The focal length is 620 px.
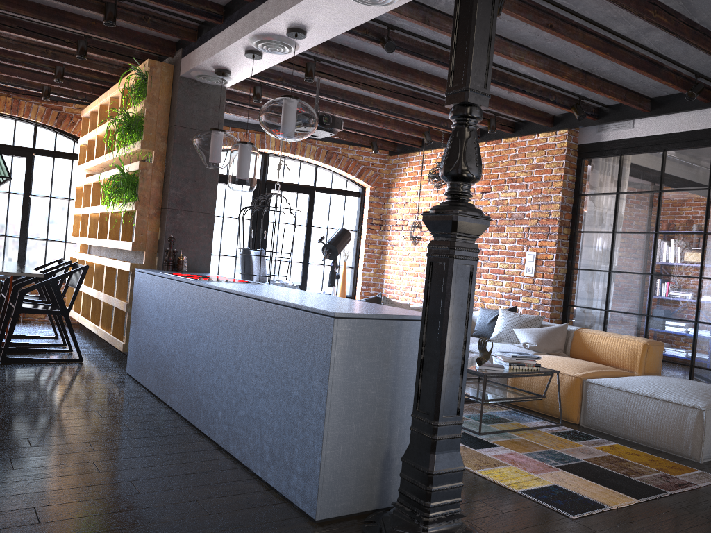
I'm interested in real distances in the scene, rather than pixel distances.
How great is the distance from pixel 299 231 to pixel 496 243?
130 ft

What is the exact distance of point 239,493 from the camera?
2.67m

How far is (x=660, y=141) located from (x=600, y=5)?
7.44 feet

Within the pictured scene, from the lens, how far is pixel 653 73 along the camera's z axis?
14.7ft

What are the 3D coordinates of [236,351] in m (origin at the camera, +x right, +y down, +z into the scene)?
(-0.61, 0.42, 3.16)

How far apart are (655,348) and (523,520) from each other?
2935mm

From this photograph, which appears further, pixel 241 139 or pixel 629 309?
pixel 241 139

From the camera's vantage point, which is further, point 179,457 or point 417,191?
point 417,191

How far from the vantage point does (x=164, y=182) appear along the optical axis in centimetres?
507

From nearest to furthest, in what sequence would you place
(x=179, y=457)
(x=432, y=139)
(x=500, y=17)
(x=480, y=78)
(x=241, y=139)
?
(x=480, y=78), (x=179, y=457), (x=500, y=17), (x=432, y=139), (x=241, y=139)

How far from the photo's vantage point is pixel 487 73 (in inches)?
93.3

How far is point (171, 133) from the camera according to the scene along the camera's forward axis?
5.02m

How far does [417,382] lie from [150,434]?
1.74 metres

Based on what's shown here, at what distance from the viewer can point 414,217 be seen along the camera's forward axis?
26.4 feet

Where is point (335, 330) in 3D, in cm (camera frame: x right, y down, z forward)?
(-8, 24, 243)

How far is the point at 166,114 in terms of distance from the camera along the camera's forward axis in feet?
16.6

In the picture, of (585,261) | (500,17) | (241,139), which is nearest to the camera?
(500,17)

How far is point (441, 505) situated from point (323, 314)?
0.86 m

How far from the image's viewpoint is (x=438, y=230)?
237 cm

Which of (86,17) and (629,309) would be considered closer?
(86,17)

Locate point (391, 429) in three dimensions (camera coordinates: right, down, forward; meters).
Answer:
(0.15, 0.68, 2.61)

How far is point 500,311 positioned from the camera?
6.07 metres

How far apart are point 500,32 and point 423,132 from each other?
303 cm
